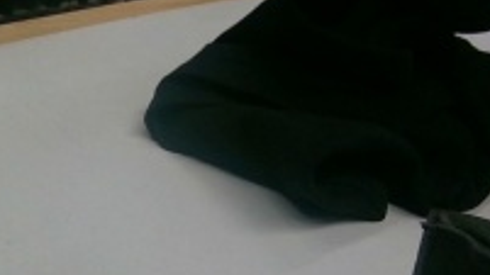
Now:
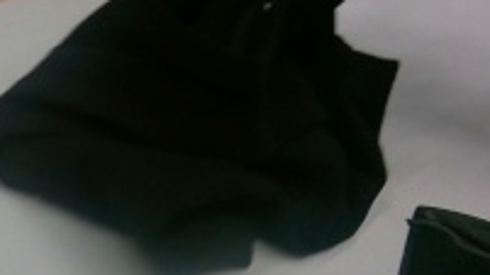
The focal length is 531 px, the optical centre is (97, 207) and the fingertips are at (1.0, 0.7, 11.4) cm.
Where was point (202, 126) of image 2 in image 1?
[342, 105]
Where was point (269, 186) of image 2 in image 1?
[407, 147]
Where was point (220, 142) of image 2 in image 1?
[358, 119]
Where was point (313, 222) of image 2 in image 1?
[441, 191]
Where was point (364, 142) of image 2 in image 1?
[489, 130]
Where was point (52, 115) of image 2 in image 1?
[210, 92]
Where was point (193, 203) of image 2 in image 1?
[342, 150]
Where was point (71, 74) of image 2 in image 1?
[228, 61]
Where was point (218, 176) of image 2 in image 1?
[364, 133]
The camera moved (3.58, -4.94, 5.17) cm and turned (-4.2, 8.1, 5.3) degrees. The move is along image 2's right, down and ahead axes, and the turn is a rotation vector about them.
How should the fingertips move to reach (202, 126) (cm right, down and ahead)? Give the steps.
Match in image 1: (342, 105)
Lens distortion: small
Corrected for the turn = (342, 105) rotated by (4.2, -8.1, -5.3) degrees = (248, 52)
Parallax in y = 52 - 126 = -74 px
Pixels from centre = 52 - 207 = -155 px
Depth = (focal length * move down - pixels from centre * move ahead) / parallax = (531 * (-4.94) - (-155) * 5.17) / (-74) = (-2623.14 - (-801.35)) / (-74) = -1821.79 / (-74) = 24.6 cm
Right of the camera = (x - centre x) * depth / focal length = (202 - 97) * 24.6 / 531 = 4.9 cm
Down from the camera = (y - centre y) * depth / focal length = (126 - 207) * 24.6 / 531 = -3.8 cm
Offset = (right, down, depth) - fingertips = (4.9, -3.8, 24.6) - (1.0, 0.7, 11.4) = (3.9, -4.5, 13.2) cm
Between the fingers? no
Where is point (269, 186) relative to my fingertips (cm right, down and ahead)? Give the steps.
Match in image 1: (407, 147)
Lens distortion: small
Corrected for the turn = (407, 147) rotated by (4.2, -8.1, -5.3) degrees = (309, 89)
Parallax in y = 89 - 186 = -97 px
Pixels from centre = 89 - 207 = -118 px
Depth = (focal length * move down - pixels from centre * move ahead) / parallax = (531 * (-4.94) - (-118) * 5.17) / (-97) = (-2623.14 - (-610.06)) / (-97) = -2013.08 / (-97) = 20.8 cm
Right of the camera = (x - centre x) * depth / focal length = (269 - 97) * 20.8 / 531 = 6.7 cm
Down from the camera = (y - centre y) * depth / focal length = (186 - 207) * 20.8 / 531 = -0.8 cm
Offset = (right, down, depth) - fingertips = (6.7, -0.8, 20.8) - (1.0, 0.7, 11.4) = (5.7, -1.5, 9.4) cm
Between the fingers? no
